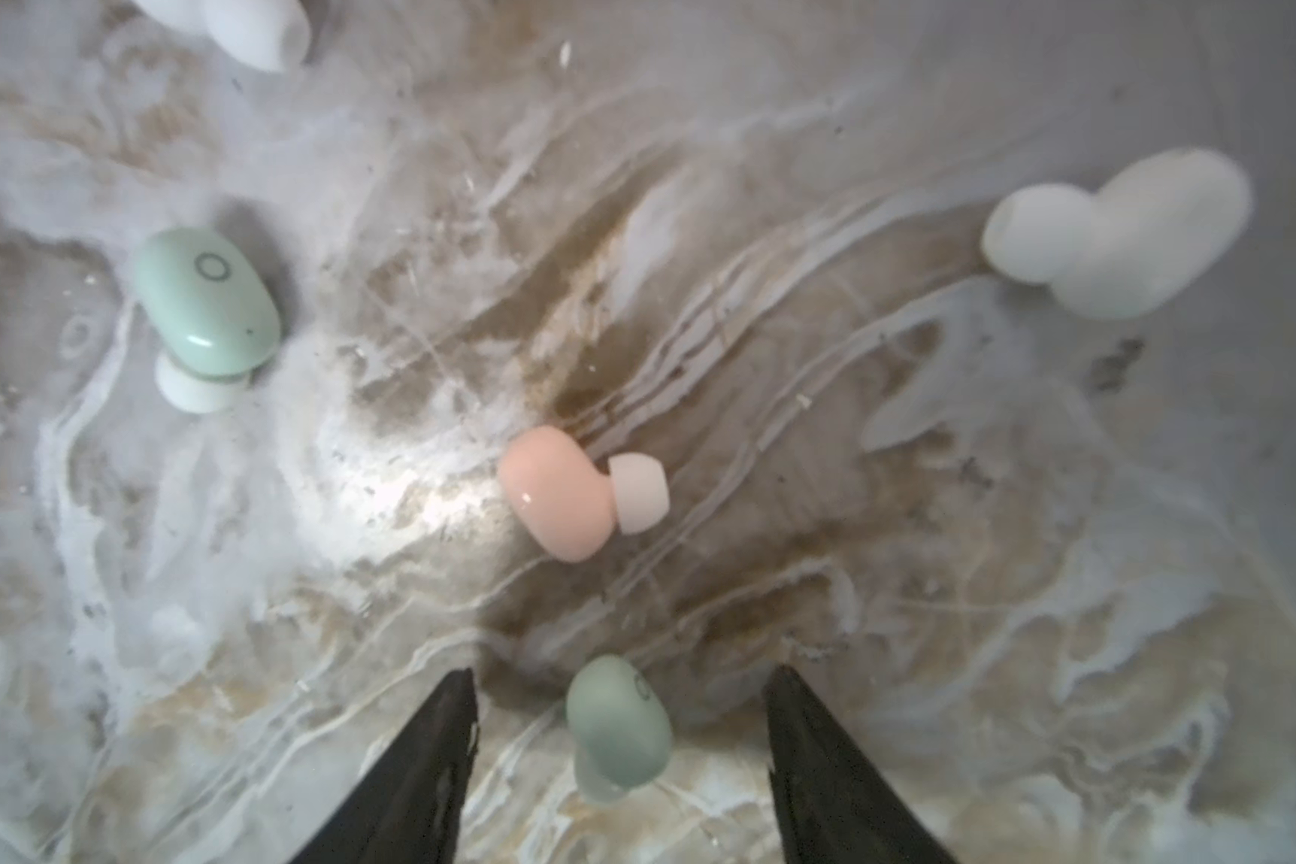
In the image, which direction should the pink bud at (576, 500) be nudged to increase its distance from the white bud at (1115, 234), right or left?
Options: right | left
left
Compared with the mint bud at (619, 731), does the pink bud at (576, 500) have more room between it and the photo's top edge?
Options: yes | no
no
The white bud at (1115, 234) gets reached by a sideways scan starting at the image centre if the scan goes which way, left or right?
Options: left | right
right
